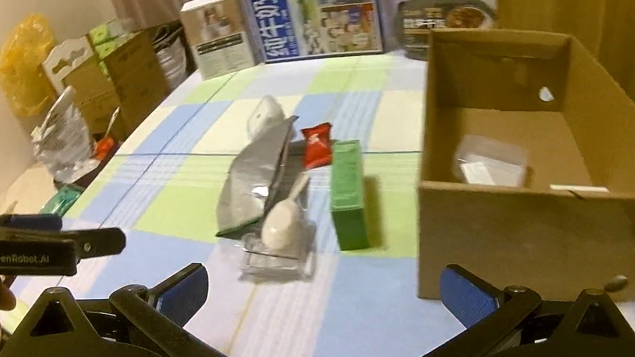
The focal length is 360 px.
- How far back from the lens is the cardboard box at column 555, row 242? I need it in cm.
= 20.6
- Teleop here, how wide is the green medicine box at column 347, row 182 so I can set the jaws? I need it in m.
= 0.031
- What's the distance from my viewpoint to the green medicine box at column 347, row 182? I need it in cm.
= 34.7
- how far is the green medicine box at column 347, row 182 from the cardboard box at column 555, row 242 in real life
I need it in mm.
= 201
